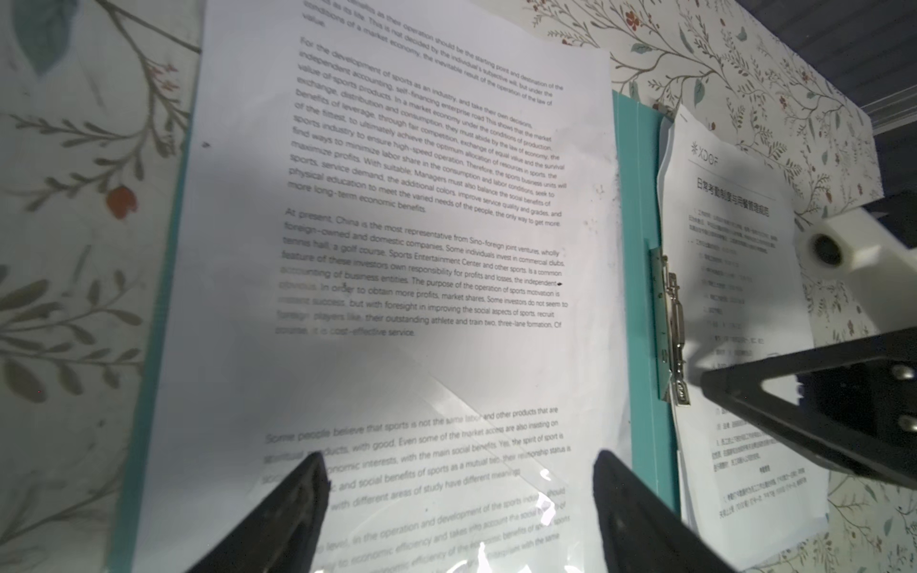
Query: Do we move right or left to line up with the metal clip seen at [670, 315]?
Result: right
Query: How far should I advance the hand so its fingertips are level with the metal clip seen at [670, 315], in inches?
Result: 5
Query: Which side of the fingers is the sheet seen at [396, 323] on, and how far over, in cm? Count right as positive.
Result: -3
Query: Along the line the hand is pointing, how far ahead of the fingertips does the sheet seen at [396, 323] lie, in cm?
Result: 6
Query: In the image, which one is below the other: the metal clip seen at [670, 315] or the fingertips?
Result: the fingertips
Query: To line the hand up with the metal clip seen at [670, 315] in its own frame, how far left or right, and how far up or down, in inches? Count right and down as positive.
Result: [6, 1]
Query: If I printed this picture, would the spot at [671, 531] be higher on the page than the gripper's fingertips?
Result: no
